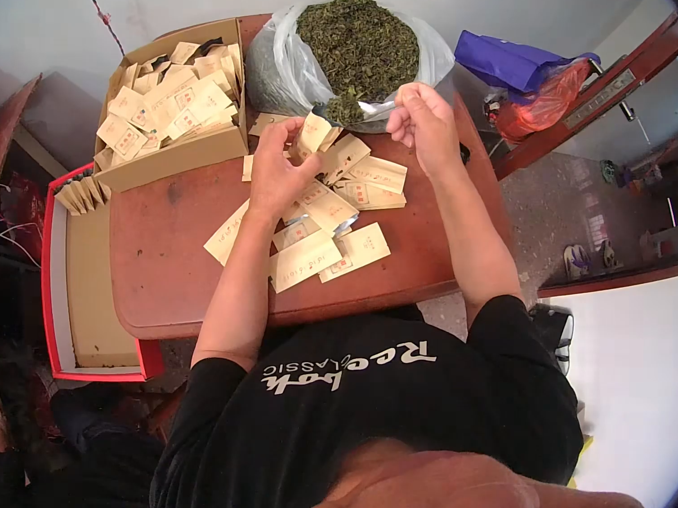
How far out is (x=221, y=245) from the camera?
1.254 ft

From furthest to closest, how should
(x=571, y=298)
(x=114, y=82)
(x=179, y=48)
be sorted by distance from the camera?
(x=571, y=298)
(x=179, y=48)
(x=114, y=82)

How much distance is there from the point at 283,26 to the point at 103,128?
1.172ft

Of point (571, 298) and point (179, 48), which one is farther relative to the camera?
point (571, 298)

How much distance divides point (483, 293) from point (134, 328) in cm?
55.8

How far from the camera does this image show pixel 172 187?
396 millimetres

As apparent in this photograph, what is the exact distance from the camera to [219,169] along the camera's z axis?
41.0 centimetres

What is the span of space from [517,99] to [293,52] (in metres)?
0.52

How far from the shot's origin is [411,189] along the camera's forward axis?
1.447 feet

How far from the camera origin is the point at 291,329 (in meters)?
0.40

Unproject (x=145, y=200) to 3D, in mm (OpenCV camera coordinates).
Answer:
(-336, -92, 388)

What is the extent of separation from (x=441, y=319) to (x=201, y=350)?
113.5 cm

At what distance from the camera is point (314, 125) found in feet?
1.06

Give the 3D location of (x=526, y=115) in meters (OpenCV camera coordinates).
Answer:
(0.431, -0.310, 0.461)

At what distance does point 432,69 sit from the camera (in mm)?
355

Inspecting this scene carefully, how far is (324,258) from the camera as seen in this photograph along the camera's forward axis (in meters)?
0.39

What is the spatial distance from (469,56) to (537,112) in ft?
0.71

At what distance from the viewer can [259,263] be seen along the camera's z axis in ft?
1.15

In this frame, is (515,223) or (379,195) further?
(515,223)

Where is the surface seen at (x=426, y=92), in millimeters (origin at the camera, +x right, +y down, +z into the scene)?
(105, -188, 272)

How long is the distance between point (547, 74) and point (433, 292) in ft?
1.96

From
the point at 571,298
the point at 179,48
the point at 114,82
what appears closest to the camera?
the point at 114,82
